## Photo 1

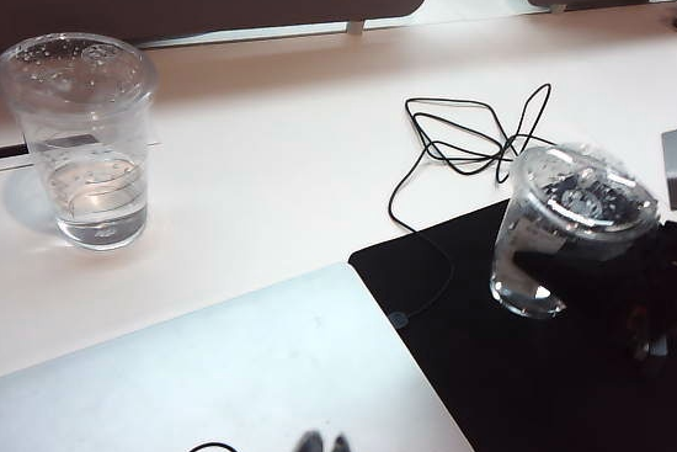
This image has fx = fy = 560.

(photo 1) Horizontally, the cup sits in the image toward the left.
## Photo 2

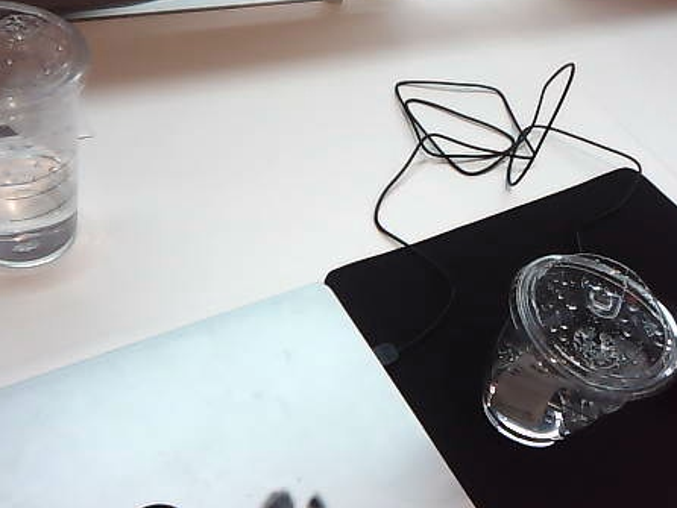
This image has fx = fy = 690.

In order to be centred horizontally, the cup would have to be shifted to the left.
